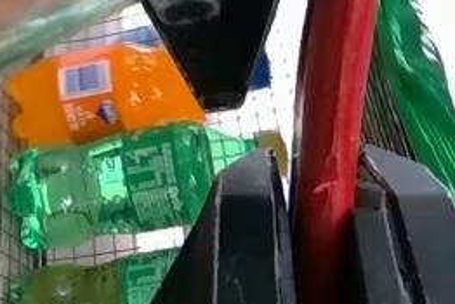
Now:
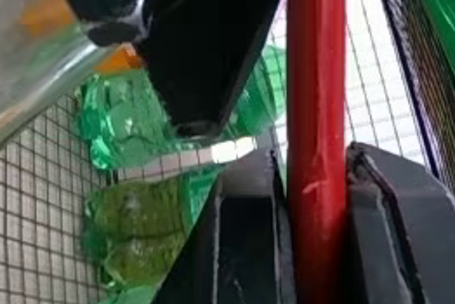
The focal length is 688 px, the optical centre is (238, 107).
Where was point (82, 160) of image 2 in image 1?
[12, 238]
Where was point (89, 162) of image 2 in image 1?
[19, 240]
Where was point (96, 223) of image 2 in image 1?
out of view
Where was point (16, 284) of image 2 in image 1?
out of view
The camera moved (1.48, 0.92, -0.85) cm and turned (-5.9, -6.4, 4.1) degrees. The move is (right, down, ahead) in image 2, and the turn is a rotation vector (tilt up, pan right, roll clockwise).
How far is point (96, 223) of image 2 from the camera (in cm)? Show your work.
In image 1: out of view, so can't triangulate
Depth by eye ≈ 40.3 cm
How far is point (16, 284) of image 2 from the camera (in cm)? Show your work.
In image 1: out of view, so can't triangulate
Depth by eye ≈ 31.9 cm
